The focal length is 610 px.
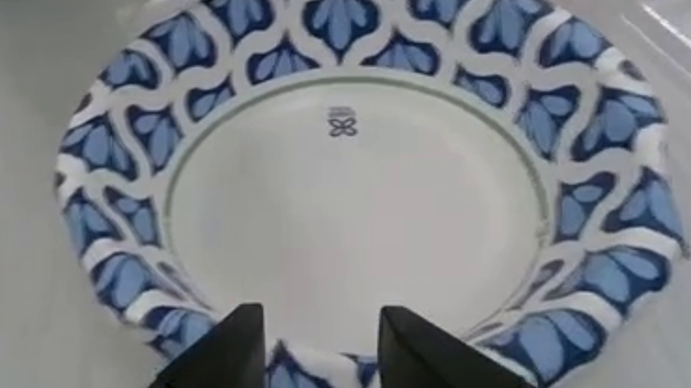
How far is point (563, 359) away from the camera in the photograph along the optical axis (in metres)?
0.144

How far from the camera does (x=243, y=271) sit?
0.747 ft

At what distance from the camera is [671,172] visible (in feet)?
0.900

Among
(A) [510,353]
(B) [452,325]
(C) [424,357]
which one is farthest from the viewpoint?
(B) [452,325]

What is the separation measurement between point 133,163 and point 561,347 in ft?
0.487

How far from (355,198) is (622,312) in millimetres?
117

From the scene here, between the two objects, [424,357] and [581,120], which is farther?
[581,120]

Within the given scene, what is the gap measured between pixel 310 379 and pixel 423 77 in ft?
0.506

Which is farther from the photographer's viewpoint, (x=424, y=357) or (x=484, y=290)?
(x=484, y=290)

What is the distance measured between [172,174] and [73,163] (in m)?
0.051

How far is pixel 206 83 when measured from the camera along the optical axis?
243 millimetres

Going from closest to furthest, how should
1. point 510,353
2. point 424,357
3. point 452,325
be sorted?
1. point 424,357
2. point 510,353
3. point 452,325

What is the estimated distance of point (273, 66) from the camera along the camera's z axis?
258 mm

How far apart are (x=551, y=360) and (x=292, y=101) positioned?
0.161 metres

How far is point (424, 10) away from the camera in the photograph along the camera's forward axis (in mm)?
250

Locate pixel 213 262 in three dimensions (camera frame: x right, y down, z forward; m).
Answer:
(-0.051, 0.026, 0.228)

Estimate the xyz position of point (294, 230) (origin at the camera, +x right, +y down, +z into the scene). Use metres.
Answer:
(-0.021, 0.015, 0.241)

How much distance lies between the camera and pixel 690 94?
306 mm

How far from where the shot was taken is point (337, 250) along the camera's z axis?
23.5 cm

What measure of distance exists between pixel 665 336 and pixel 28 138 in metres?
0.280

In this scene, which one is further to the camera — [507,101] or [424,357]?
[507,101]

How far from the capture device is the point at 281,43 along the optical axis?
255 mm

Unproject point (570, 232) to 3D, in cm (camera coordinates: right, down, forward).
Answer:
(6.8, 1.2, 19.8)
